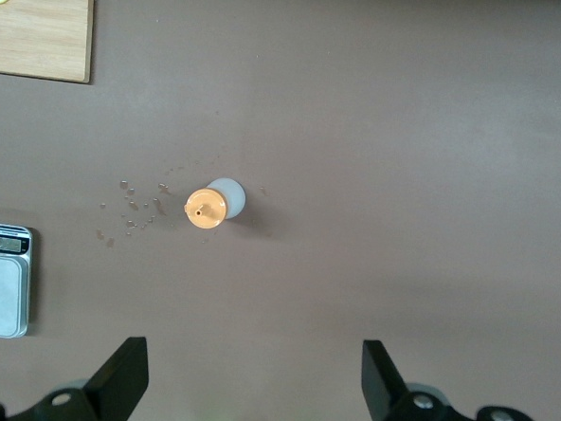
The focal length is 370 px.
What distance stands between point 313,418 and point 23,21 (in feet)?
2.808

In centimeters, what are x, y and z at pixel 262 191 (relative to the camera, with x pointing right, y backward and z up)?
(-3.0, -63.9, 3.4)

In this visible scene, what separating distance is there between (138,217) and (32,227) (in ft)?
0.634

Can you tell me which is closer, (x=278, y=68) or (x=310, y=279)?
(x=278, y=68)

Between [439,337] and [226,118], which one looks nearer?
[226,118]

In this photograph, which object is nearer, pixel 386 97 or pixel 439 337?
pixel 386 97

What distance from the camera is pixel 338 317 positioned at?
2.182ft

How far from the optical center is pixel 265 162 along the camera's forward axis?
0.633 metres

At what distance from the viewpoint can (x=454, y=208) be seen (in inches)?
25.15

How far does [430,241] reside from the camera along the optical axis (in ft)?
2.120

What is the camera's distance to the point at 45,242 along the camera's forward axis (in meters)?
0.655

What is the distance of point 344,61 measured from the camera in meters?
0.611

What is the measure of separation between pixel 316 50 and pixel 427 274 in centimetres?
43.4

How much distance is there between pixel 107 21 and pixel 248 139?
30.4 centimetres

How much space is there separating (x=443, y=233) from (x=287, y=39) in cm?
42.8

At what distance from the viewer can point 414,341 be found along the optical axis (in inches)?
26.32

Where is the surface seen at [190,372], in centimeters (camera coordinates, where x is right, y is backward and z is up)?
(-16.8, -68.3, -30.3)

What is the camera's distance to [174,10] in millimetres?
604

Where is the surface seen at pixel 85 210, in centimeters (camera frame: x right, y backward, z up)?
(-34.5, -64.7, -0.1)

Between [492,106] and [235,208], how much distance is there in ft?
1.525

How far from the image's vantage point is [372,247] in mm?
649
